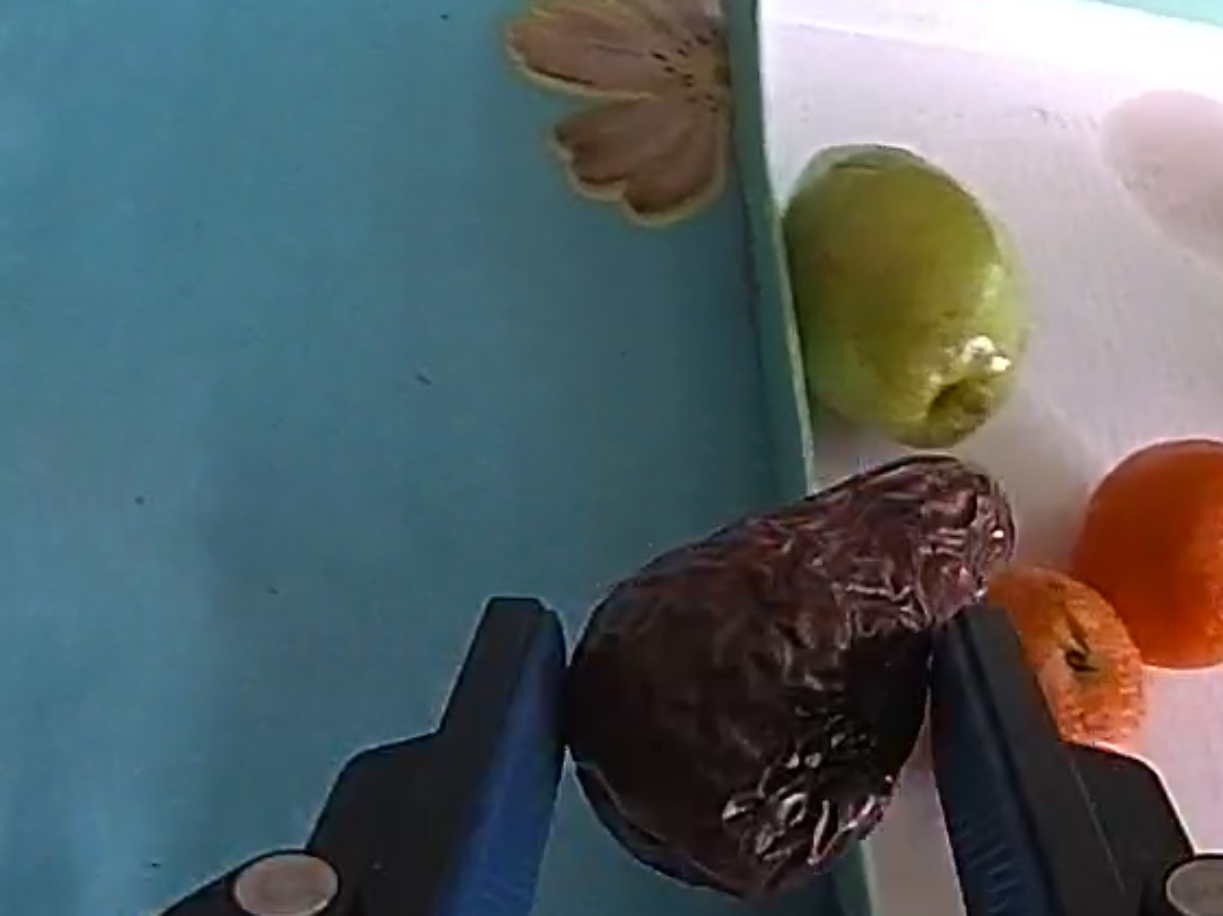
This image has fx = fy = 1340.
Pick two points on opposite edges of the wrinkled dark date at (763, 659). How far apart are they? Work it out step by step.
Physical size ≈ 4.4 cm
Opposite edges: (658, 871), (855, 475)
Size in pixels = √((855 − 658)² + (871 − 475)²) = 442 px
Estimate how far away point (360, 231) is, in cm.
21.2
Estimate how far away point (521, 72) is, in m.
0.242
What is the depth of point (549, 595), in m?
0.186
